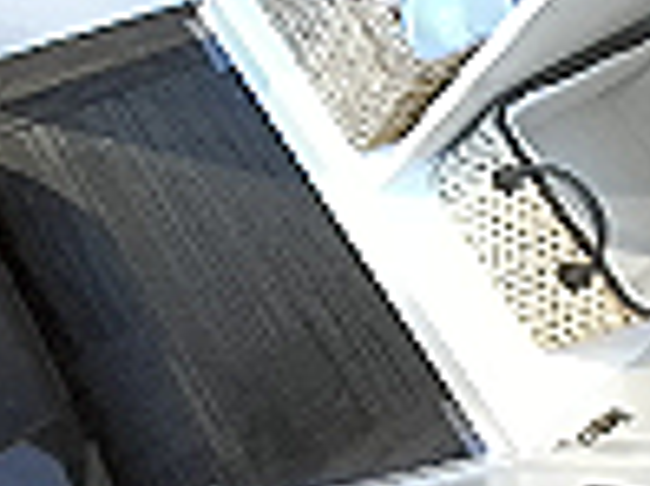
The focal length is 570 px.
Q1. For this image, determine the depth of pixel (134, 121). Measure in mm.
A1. 841 mm

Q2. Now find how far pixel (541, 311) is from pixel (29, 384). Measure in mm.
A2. 618 mm

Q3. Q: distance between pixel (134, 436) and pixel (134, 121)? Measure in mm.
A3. 445 mm

